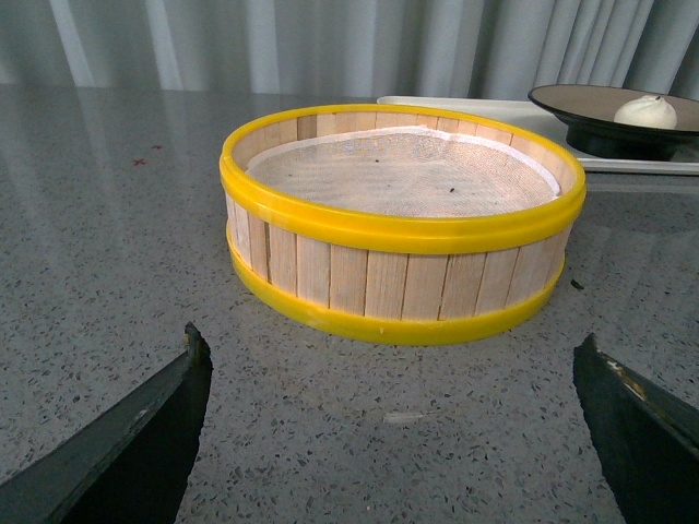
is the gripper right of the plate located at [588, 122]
No
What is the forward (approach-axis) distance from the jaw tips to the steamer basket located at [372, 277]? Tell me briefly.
The steamer basket: 9.0 centimeters.
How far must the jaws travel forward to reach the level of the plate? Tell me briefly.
37.7 centimeters in the pointing direction.
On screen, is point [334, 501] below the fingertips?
Yes.
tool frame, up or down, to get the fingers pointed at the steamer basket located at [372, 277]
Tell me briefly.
Go down.
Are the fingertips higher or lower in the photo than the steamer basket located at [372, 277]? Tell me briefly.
The fingertips are lower in the photo.
